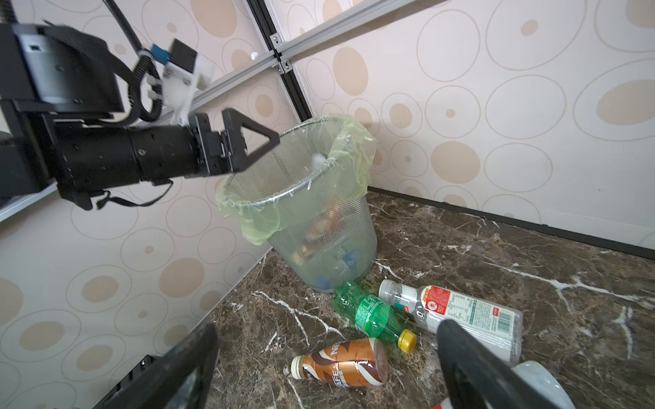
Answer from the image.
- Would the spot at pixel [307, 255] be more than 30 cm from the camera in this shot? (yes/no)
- yes
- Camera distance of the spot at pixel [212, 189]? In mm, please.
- Around 623 mm.
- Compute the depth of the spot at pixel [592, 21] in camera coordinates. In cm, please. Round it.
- Roughly 28 cm from the viewpoint.
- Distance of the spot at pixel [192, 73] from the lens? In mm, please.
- About 265 mm.
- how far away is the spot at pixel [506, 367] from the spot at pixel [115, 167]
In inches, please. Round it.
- Looks like 12 in.
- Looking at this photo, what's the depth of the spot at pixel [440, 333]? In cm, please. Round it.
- It's about 9 cm away.
